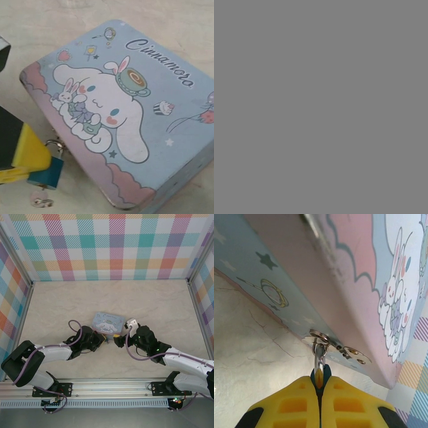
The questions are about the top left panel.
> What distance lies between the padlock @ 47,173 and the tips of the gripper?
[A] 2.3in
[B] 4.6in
[B]
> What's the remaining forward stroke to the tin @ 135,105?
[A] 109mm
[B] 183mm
[A]
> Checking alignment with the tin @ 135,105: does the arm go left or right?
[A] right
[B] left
[A]
